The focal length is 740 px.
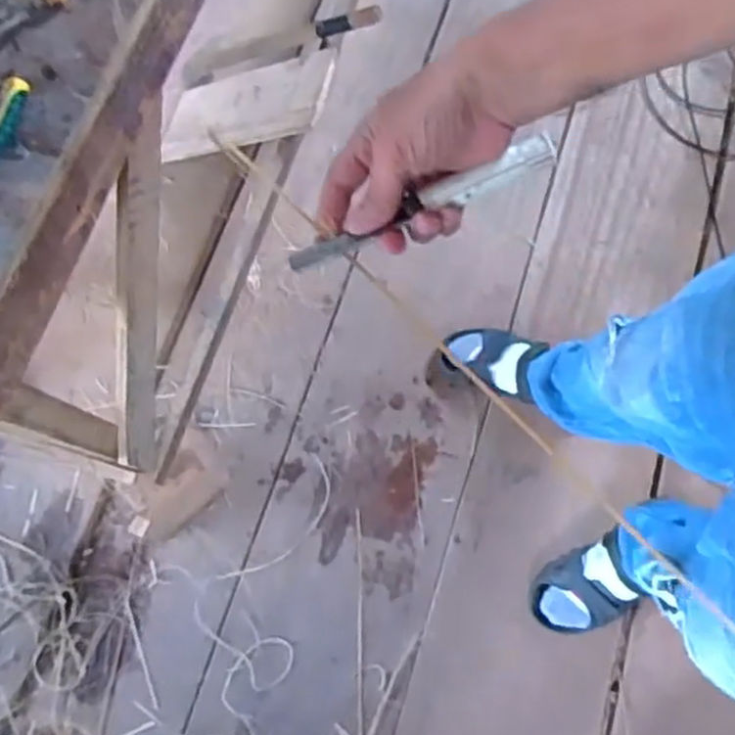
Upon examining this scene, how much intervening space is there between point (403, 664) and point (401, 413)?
1.274 ft

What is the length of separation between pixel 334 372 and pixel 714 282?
75.9cm

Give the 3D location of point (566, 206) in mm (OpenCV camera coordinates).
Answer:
(370, -302, 1348)

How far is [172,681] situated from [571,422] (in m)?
0.725

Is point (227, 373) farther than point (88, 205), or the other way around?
point (227, 373)

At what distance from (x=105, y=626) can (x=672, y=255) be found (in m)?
1.161

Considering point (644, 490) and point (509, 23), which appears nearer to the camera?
point (509, 23)

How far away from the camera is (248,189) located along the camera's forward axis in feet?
4.316

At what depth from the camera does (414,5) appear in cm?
142.0

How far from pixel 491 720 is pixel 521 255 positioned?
2.512 feet

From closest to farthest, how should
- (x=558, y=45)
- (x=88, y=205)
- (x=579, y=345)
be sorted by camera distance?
1. (x=558, y=45)
2. (x=88, y=205)
3. (x=579, y=345)

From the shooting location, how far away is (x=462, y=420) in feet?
4.182

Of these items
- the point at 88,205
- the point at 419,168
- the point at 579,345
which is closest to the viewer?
the point at 419,168

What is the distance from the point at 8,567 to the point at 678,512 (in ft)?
3.353

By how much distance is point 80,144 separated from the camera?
64.9 cm

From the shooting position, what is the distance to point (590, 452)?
123.3 centimetres

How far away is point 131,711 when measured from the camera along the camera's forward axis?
119.0 cm

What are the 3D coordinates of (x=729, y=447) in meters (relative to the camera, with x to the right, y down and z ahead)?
(0.291, 0.064, 0.590)

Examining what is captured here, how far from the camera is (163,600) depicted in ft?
4.012

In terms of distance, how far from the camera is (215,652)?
1193 millimetres

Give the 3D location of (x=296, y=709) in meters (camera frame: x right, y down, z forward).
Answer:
(-0.105, 0.511, 1.172)

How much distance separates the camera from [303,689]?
117.6 centimetres

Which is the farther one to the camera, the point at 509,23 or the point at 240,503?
the point at 240,503
